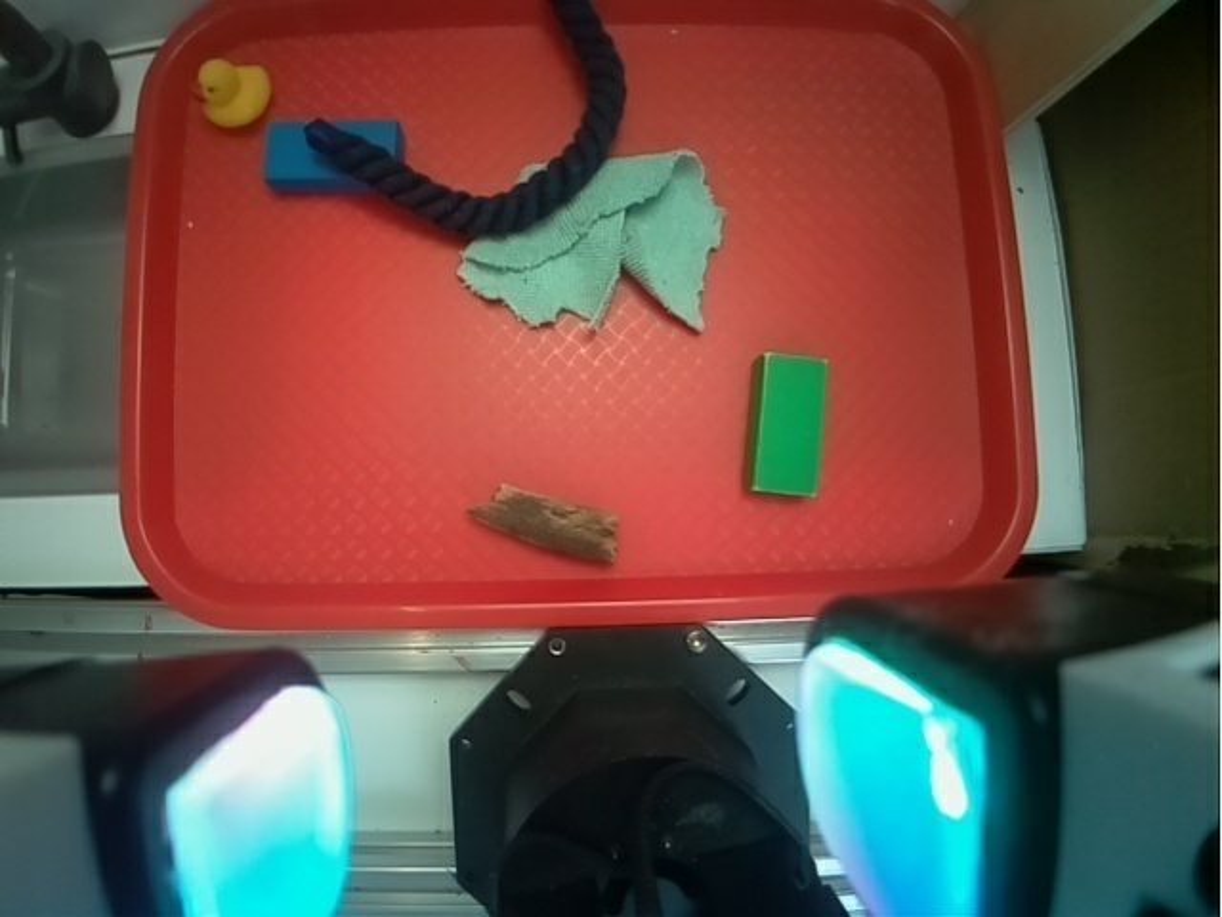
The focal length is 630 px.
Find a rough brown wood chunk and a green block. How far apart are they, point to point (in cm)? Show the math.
Rough brown wood chunk: at (550, 522), depth ~ 27.1 cm
Green block: at (787, 423), depth ~ 27.9 cm
Gap in the image plane ~ 11.3 cm
Depth gap = 27.9 - 27.1 = 0.8 cm
Distance = sqrt(gap in the image plane**2 + depth gap**2) = sqrt(11.3**2 + 0.8**2) = 11.3 cm
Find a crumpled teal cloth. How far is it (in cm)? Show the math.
Location: (602, 237)
Opposite edges: (505, 237), (721, 241)
Apparent size = sqrt((721 - 505)**2 + (241 - 237)**2) = 216 px
True size ~ 9.9 cm
Depth = focal length * true size / apparent size = 630 * 9.9 / 216 = 28.9 cm
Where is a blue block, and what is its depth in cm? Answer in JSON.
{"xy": [291, 165], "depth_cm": 27.7}
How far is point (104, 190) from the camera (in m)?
0.293
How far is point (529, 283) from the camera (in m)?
0.284
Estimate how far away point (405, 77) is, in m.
0.290
